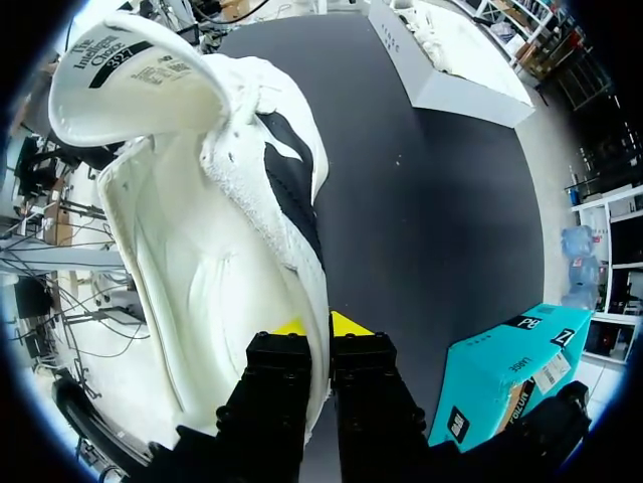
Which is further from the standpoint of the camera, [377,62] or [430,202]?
[377,62]

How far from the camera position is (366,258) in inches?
10.97

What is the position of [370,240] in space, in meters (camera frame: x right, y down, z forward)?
(0.063, 0.005, 0.281)

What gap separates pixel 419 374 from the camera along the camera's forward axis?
0.260 metres

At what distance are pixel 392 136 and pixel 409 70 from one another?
0.144m

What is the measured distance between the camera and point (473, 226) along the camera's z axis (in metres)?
0.279

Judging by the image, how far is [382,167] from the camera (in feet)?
0.952

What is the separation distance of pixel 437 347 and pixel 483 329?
3.94 inches

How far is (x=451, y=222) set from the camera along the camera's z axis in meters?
0.281

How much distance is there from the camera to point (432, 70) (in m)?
0.205

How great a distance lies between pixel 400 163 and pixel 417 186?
1.69 inches

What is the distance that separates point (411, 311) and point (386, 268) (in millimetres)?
75

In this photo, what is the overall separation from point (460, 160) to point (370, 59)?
27.0 cm

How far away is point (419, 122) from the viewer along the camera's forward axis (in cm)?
29.7

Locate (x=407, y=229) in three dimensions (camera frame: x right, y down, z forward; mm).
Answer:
(118, -11, 281)

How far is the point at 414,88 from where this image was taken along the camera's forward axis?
27.2 cm

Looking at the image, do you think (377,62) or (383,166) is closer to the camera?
(383,166)

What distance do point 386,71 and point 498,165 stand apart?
0.936 ft

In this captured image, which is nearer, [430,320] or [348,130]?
[430,320]

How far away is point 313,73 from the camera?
31.0 centimetres

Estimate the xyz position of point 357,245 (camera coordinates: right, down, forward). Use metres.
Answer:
(0.045, 0.010, 0.280)
